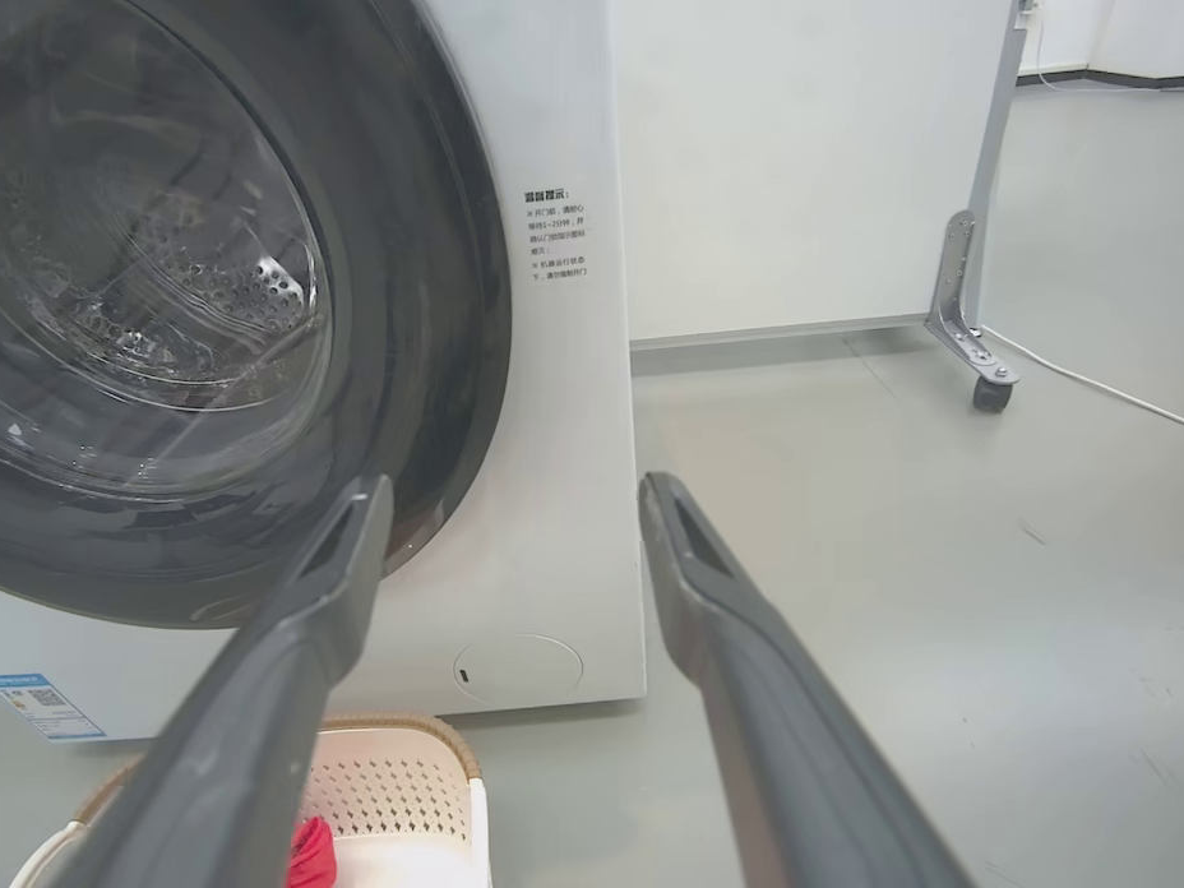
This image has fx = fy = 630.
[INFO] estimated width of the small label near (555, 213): 3.1 cm
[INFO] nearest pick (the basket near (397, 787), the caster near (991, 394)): the basket
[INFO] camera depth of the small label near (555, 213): 31.7 cm
